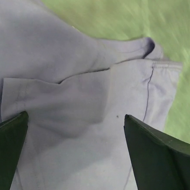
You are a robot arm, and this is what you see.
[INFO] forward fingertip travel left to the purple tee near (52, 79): 4 centimetres.
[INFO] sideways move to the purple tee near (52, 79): Left: 2 centimetres.
